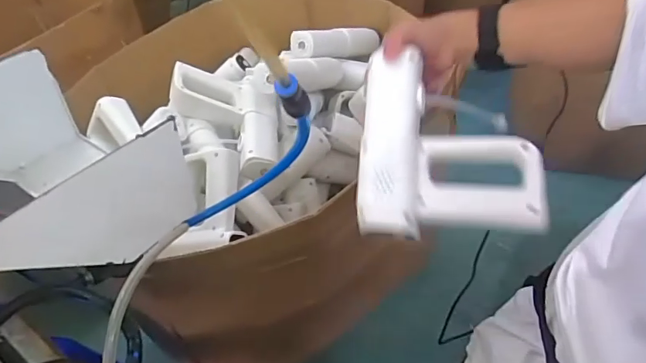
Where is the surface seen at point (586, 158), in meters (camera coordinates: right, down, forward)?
(0.803, -0.069, 1.375)

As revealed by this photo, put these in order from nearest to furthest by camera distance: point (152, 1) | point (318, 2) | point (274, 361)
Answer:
point (274, 361) → point (318, 2) → point (152, 1)

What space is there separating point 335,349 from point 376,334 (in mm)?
109

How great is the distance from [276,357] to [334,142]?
42.4 centimetres

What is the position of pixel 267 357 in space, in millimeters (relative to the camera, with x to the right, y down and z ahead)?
(-104, 331, 849)

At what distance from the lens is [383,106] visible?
0.502 m

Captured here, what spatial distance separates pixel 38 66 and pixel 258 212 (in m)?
0.352

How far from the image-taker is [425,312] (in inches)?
43.74

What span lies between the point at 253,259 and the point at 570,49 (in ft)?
1.493

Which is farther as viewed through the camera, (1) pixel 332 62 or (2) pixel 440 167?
(1) pixel 332 62

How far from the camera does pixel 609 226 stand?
0.365 meters

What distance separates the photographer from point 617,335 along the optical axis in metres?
0.385

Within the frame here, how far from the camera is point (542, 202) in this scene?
1.386ft

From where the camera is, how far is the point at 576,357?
39.8 cm

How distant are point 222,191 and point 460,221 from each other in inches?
14.18

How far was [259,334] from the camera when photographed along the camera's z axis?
77.8 centimetres

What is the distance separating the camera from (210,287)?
2.103 ft

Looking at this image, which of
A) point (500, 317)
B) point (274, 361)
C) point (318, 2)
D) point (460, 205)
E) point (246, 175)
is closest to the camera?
point (460, 205)

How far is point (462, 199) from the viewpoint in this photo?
461 mm

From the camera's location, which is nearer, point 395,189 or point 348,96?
point 395,189

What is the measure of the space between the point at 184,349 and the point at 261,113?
1.339ft

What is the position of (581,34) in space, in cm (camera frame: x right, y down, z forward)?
(27.2, -15.5, 47.6)

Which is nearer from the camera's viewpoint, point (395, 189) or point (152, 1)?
point (395, 189)
